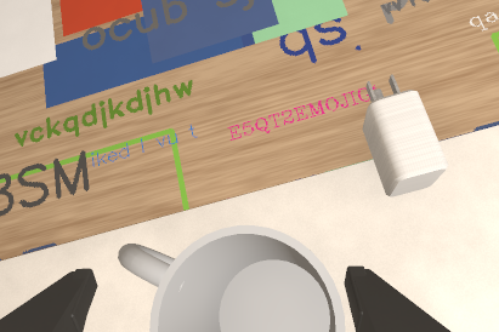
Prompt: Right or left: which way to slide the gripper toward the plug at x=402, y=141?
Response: The plug at x=402, y=141? right.

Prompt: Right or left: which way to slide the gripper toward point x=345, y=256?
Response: Point x=345, y=256? right.

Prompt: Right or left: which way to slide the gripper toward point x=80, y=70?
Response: Point x=80, y=70? left.

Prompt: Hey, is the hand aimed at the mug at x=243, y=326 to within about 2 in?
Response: no

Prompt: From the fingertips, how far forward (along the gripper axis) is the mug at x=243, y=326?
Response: Still 1.6 in.

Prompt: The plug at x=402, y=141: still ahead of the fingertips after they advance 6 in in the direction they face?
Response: no

